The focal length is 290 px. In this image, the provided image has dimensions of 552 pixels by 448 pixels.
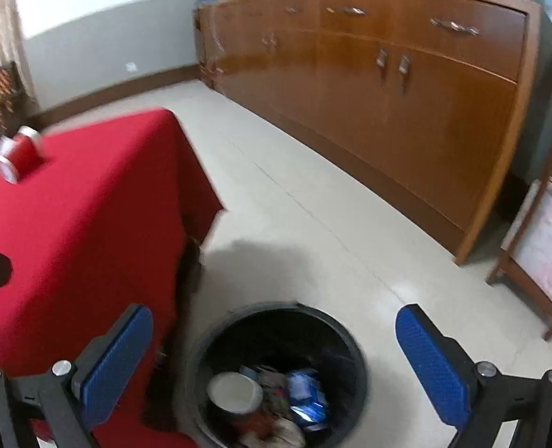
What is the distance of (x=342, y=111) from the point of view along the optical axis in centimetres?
101.6

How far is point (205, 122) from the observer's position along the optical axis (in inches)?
64.75

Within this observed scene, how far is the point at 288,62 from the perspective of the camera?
1.179m

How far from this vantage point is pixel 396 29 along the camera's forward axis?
2.112ft

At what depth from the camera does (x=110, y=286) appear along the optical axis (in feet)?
0.943

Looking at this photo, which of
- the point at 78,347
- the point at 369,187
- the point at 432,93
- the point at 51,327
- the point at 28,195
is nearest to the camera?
the point at 51,327

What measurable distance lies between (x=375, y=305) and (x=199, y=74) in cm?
278.7

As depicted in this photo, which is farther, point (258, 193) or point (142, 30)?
point (142, 30)

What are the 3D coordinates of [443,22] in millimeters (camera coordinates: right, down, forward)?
(428, -513, 507)

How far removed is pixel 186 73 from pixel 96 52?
3.162ft

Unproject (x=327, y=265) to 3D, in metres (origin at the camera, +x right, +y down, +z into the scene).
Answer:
(0.144, 0.117, 0.793)

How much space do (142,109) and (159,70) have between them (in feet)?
2.310

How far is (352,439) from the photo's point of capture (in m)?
0.439

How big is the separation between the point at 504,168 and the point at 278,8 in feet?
3.712

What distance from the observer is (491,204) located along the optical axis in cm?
60.5

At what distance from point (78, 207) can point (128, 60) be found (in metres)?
2.695

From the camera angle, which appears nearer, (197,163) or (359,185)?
(197,163)

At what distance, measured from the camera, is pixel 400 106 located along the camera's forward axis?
2.527 ft

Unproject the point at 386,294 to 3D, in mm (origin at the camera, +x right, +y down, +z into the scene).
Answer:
(293, 187, 707)

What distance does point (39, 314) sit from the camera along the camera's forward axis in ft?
0.560

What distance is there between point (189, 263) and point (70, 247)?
442 mm

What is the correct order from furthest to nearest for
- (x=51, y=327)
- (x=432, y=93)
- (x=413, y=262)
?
(x=413, y=262), (x=432, y=93), (x=51, y=327)

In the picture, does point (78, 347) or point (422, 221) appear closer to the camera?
point (78, 347)
